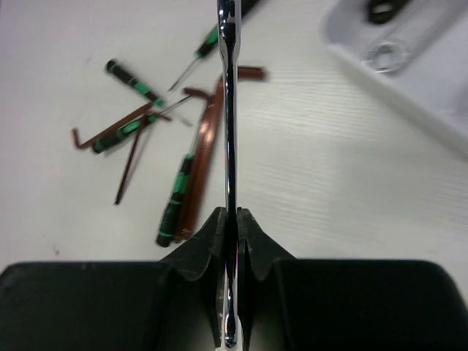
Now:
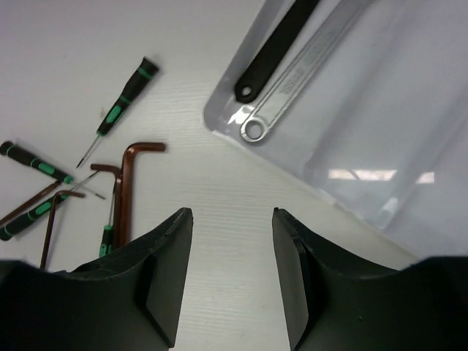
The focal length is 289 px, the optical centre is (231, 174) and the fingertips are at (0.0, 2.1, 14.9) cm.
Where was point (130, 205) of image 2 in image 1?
[215, 137]
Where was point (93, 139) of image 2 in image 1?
[191, 61]
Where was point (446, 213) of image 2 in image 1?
out of view
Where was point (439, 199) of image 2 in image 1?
out of view
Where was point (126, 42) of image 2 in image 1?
out of view
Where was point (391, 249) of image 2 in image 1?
out of view
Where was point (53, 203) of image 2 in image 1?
[141, 124]
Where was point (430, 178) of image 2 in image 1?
out of view
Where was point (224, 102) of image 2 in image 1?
[350, 21]
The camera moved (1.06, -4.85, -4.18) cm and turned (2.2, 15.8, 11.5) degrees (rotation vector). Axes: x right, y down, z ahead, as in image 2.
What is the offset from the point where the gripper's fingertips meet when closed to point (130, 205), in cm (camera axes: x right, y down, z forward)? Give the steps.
In image 1: (215, 137)
Lens distortion: small
Corrected for the turn = (215, 137) rotated by (-2.2, -15.8, -11.5) degrees = (126, 159)
Parallax in y = 159 − 205 = -46 px
Pixels from centre = 159 − 174 = -15 px
Depth = (focal length × move down − pixels from centre × move ahead) / parallax = (289 × (-4.85) − (-15) × (-4.18)) / (-46) = (-1401.65 − 62.7) / (-46) = -1464.35 / (-46) = 31.8 cm
Right of the camera = (x − centre x) × depth / focal length = (130 − 231) × 31.8 / 289 = -11.1 cm
Down from the camera = (y − centre y) × depth / focal length = (205 − 174) × 31.8 / 289 = 3.4 cm
Offset = (right, down, depth) − fingertips = (-11.1, 3.4, 31.8) − (0.0, 2.1, 14.9) = (-11.1, 1.3, 16.9) cm
Between the fingers? no
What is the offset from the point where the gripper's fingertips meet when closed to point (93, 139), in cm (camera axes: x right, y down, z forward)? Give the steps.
In image 1: (191, 61)
Lens distortion: small
Corrected for the turn = (191, 61) rotated by (-2.2, -15.8, -11.5) degrees = (83, 83)
Parallax in y = 83 − 139 = -56 px
Pixels from centre = 83 − 174 = -91 px
Depth = (focal length × move down − pixels from centre × move ahead) / parallax = (289 × (-4.85) − (-91) × (-4.18)) / (-56) = (-1401.65 − 380.38) / (-56) = -1782.03 / (-56) = 31.8 cm
Right of the camera = (x − centre x) × depth / focal length = (93 − 231) × 31.8 / 289 = -15.2 cm
Down from the camera = (y − centre y) × depth / focal length = (139 − 174) × 31.8 / 289 = -3.9 cm
Offset = (right, down, depth) − fingertips = (-15.2, -3.9, 31.8) − (0.0, 2.1, 14.9) = (-15.2, -6.0, 16.9) cm
Between the fingers? no
